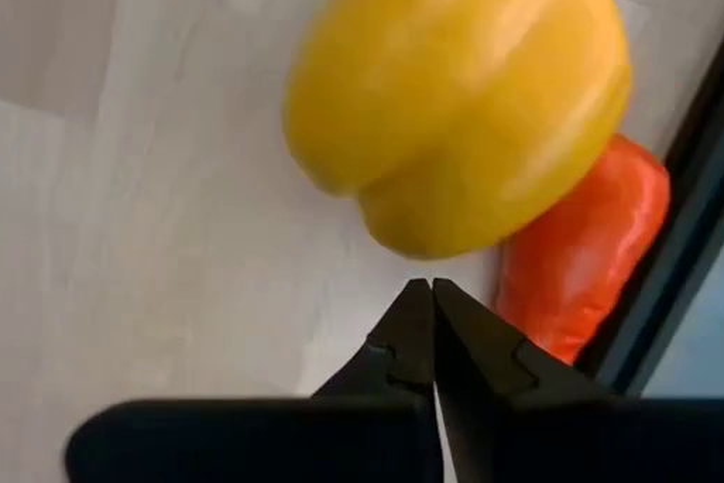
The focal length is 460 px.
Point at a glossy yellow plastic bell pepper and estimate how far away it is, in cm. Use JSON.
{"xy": [460, 75], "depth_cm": 8.8}
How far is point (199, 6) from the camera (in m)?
0.147
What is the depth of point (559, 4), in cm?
8.7
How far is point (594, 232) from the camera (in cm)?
13.0
